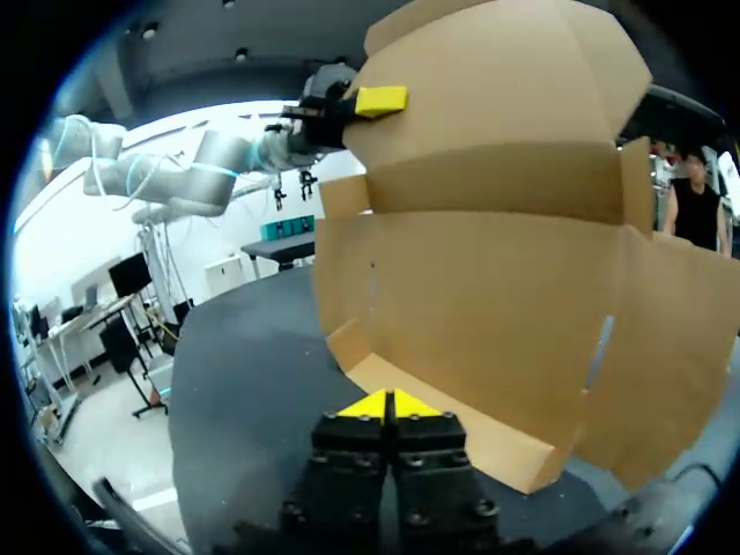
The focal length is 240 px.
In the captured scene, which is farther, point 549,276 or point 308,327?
point 308,327

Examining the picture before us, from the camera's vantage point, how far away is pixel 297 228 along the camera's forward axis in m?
1.990

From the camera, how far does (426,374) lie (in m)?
0.199

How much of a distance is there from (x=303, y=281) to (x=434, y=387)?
0.444 meters

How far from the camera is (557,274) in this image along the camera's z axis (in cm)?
10.4

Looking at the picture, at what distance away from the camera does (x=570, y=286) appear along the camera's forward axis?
9.9 cm

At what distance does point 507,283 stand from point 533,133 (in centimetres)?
9.1

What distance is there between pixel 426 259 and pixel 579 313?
110 mm

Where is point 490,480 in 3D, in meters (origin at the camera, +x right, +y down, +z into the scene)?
(0.065, 0.115, 0.109)

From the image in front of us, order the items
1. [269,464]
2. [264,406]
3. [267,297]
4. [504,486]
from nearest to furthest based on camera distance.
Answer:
[504,486]
[269,464]
[264,406]
[267,297]

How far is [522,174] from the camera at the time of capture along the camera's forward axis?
0.109 m

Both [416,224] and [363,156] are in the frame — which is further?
[363,156]

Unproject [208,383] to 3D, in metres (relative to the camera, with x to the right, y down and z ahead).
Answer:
(-0.210, 0.101, 0.214)

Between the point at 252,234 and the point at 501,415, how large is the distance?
307.5 cm

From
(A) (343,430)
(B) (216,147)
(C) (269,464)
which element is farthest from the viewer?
(B) (216,147)

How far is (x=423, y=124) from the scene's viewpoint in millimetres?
142

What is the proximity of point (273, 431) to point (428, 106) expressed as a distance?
27.9 cm

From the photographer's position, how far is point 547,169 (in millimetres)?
96

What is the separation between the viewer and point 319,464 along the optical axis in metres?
0.061

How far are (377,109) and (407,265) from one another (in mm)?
136

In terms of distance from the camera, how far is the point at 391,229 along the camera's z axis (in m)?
0.191

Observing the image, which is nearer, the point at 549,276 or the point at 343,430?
the point at 343,430

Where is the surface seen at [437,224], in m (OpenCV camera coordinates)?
(0.035, -0.050, 0.159)
